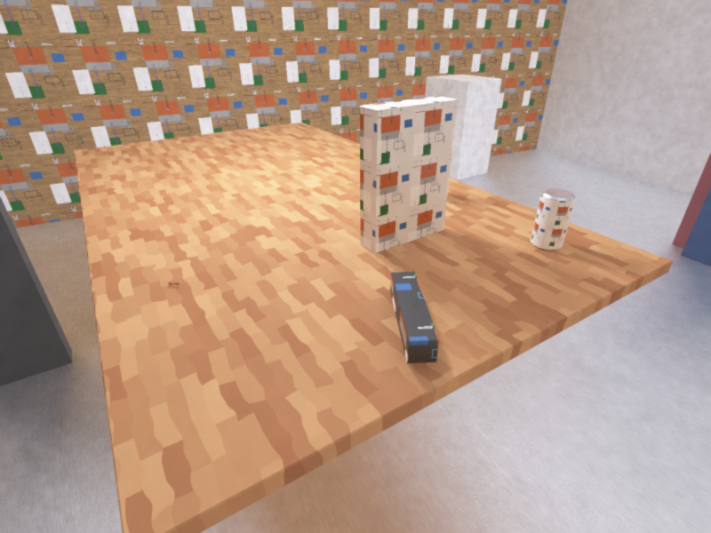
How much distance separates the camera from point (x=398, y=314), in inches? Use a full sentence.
Point (x=398, y=314) appears at a camera distance of 26.3 inches.
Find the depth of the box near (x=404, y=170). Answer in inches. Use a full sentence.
From where the picture was taken, the box near (x=404, y=170) is about 33.3 inches away.
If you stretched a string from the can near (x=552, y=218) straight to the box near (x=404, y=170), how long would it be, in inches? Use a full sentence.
The straight-line distance between the can near (x=552, y=218) and the box near (x=404, y=170) is 12.9 inches.
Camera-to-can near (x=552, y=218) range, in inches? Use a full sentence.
Relative to the camera, the can near (x=552, y=218) sits at a depth of 33.9 inches.
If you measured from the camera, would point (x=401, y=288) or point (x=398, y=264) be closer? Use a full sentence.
Of point (x=401, y=288) and point (x=398, y=264), the one in front from the camera's view is point (x=401, y=288).
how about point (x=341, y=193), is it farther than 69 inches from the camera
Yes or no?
No
